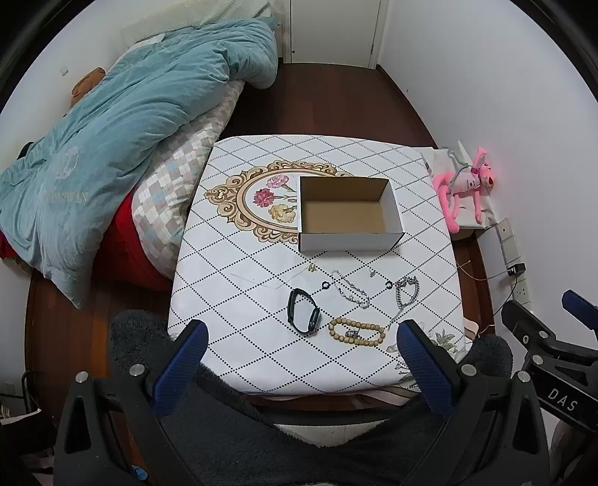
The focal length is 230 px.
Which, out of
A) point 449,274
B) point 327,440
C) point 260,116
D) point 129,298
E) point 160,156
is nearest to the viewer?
point 327,440

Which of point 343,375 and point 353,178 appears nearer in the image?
point 343,375

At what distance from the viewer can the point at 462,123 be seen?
79.8 centimetres

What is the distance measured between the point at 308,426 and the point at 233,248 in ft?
1.153

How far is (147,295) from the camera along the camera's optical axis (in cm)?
82.2

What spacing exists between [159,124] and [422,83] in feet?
5.136

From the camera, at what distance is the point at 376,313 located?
14.67 inches

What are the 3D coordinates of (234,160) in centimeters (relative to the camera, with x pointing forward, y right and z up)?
(50.8, -16.2, 22.7)

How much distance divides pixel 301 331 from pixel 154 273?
0.423m

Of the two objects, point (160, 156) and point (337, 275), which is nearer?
point (337, 275)

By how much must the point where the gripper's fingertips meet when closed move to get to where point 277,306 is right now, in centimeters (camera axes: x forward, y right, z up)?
(24.5, -3.9, -5.3)

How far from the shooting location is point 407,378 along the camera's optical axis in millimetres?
327

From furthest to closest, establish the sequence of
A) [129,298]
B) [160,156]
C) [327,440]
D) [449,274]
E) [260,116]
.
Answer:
[260,116] > [129,298] > [160,156] > [449,274] > [327,440]

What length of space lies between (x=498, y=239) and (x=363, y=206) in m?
0.736

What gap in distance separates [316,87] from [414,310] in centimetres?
178.6

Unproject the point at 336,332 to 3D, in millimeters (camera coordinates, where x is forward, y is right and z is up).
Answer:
(360, 59, -129)

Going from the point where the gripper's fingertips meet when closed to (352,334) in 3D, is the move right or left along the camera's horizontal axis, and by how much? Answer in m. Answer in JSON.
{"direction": "right", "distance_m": 0.083}

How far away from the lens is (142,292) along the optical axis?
0.826 meters

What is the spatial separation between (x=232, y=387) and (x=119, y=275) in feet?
1.687

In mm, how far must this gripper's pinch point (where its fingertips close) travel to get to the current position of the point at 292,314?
248

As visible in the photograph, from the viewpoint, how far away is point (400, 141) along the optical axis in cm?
121.9

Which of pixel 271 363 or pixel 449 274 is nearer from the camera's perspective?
pixel 271 363

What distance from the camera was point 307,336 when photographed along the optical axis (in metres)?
0.357

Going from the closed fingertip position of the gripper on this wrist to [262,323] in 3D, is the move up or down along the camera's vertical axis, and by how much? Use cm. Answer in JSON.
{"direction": "down", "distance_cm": 7.9}

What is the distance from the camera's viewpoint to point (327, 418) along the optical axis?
0.328 meters

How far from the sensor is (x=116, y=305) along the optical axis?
792 millimetres

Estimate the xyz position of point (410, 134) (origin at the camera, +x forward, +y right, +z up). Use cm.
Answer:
(126.0, 73.2, 80.5)
